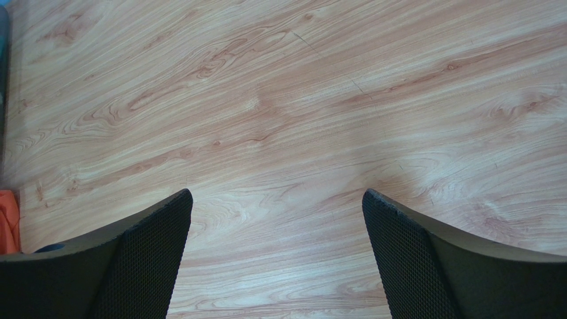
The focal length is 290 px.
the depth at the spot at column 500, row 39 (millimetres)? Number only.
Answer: 248
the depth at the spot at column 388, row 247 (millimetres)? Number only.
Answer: 114
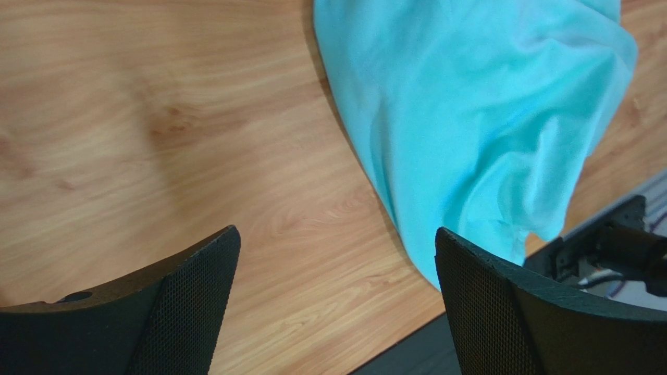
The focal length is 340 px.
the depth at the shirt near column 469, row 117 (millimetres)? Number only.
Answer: 306
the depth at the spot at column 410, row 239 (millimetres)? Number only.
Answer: 317
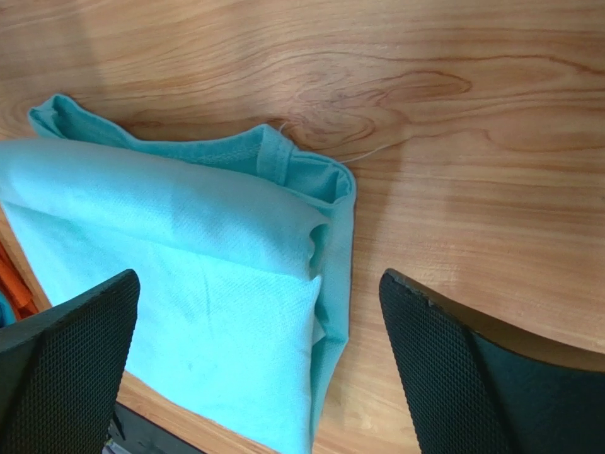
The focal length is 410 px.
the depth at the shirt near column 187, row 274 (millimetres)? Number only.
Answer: 213
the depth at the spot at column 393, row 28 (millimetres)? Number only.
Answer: 146
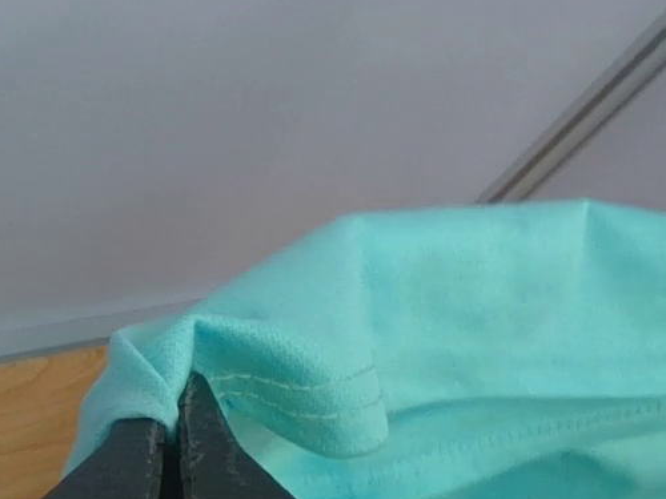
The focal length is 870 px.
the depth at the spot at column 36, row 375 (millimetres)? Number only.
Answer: 680
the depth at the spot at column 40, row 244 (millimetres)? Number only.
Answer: 607
